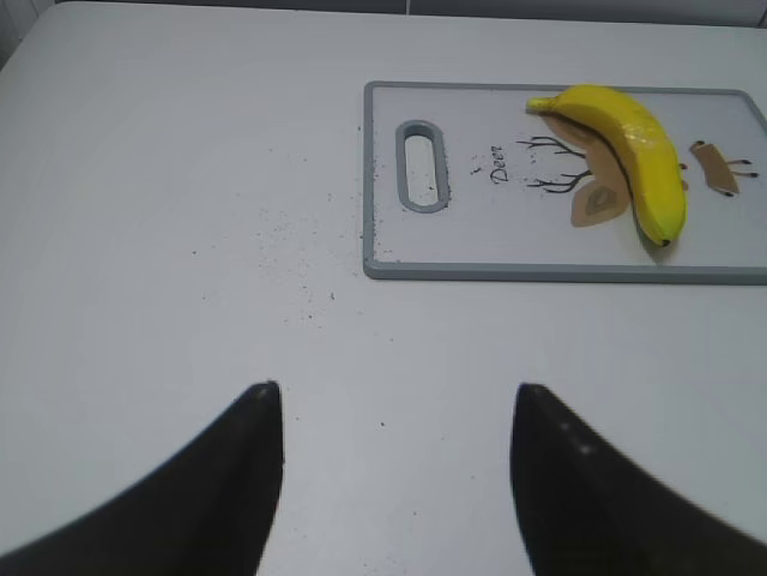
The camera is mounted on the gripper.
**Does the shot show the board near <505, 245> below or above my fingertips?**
The board near <505, 245> appears above the fingertips in the shot.

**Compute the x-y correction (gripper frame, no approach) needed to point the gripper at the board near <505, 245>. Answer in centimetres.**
Move the gripper 8.2 cm to the right and 6.0 cm down.

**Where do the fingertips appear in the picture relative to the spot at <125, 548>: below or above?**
In the picture, the fingertips are above the spot at <125, 548>.

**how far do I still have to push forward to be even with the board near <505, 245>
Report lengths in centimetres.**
30.7 cm more.

